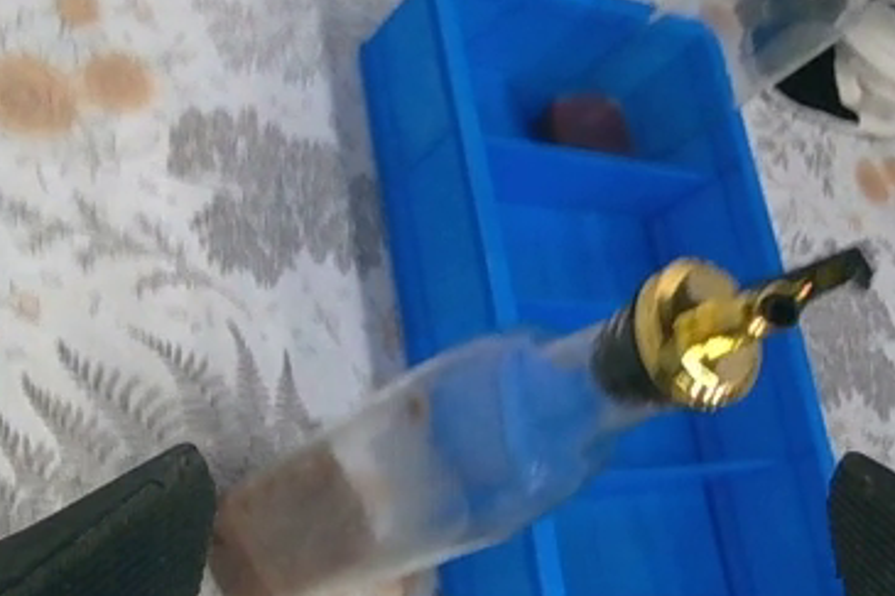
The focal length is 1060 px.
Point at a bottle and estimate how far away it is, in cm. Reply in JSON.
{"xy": [469, 447], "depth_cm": 28.1}
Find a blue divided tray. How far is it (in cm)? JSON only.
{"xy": [665, 582], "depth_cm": 55.5}
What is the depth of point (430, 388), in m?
0.286
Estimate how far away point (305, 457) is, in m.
0.344
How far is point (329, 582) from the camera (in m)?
0.354
